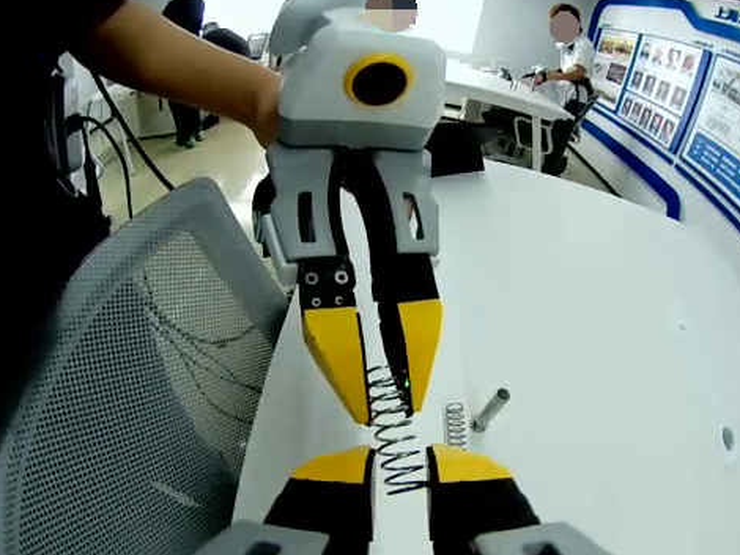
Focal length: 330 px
Input: Where along the depth axis is the pins near (490, 411), counting from the camera? (in centimetres) Digits only.
Output: 23.2
Input: How far away does point (526, 30) sit from the point where this was shot? (in centimetres) Digits only.
Output: 304.1
Input: Camera distance of point (617, 444)? (in centimetres) Digits only.
Output: 23.4
Input: Report the depth value at point (660, 124). (in centimetres) Digits only.
Output: 184.7
Input: Range to point (506, 170)? (in centimetres) Digits only.
Output: 68.9
Input: Compare point (473, 189) with point (392, 220): which one is closer to the camera?
Output: point (392, 220)
